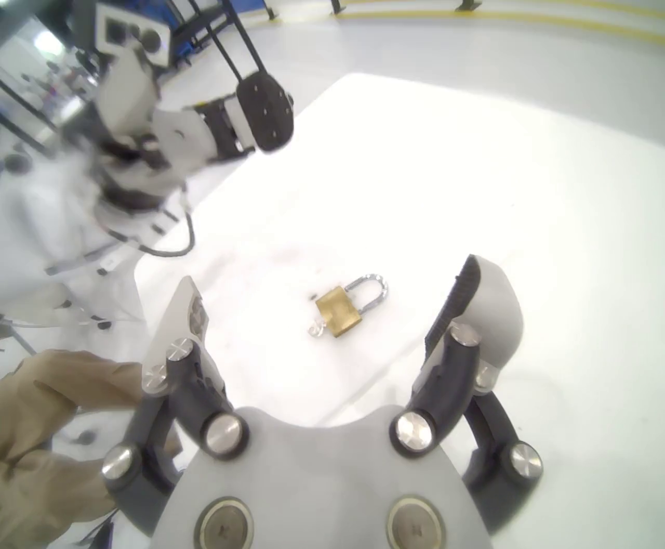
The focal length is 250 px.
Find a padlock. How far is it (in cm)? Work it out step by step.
Location: (338, 311)
Endpoints: (308, 332), (384, 278)
Span in pixels = √((384 − 308)² + (332 − 278)²) = 93 px
Actual span ≈ 10.0 cm
Depth = focal length × actual span ÷ span in pixels = 250 × 10.0 ÷ 93 = 26.9 cm
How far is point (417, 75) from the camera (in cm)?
147.5
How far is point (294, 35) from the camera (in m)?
2.58
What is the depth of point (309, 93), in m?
1.90
